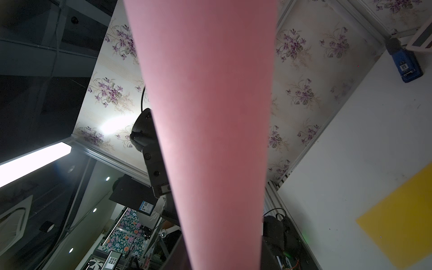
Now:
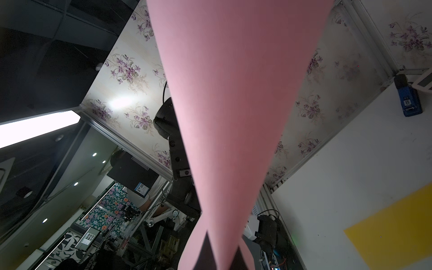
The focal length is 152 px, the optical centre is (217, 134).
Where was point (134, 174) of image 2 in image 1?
[135, 194]
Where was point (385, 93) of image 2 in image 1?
[380, 61]
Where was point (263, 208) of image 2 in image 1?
[271, 207]
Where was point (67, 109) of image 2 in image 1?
[58, 142]
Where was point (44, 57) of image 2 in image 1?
[47, 96]
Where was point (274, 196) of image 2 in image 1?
[280, 192]
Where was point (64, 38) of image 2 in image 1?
[61, 74]
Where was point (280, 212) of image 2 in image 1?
[287, 209]
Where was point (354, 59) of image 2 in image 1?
[340, 33]
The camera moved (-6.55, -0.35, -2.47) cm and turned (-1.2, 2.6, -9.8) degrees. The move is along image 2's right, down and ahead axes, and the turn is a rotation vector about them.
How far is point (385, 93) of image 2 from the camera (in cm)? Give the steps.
Same point in image 1: (380, 61)
Lens distortion: small, but non-square pixels can throw off triangulation
Estimated depth: about 60.0 cm
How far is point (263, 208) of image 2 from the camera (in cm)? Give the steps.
Same point in image 1: (271, 207)
Lens distortion: small, but non-square pixels can throw off triangulation
Estimated depth: about 73.0 cm
